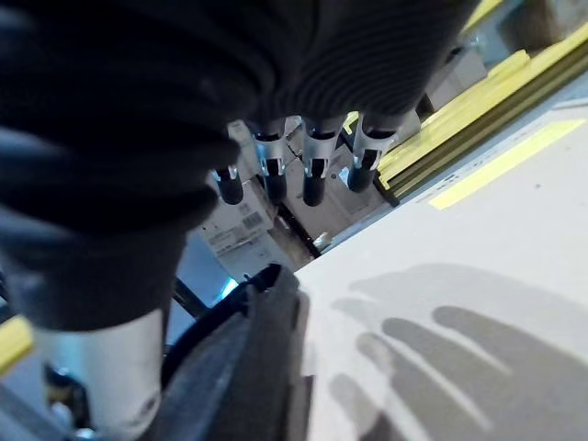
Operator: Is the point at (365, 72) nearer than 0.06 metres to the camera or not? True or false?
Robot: false
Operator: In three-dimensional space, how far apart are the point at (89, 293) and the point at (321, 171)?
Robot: 0.137 metres or so.
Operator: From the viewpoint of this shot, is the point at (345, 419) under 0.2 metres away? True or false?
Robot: true
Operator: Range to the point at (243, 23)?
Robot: 0.060 metres.
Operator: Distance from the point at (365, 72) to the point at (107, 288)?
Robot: About 0.090 metres apart.
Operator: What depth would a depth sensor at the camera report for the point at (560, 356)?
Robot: It's 0.100 metres away.
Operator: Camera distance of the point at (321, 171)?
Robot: 0.172 metres, roughly.
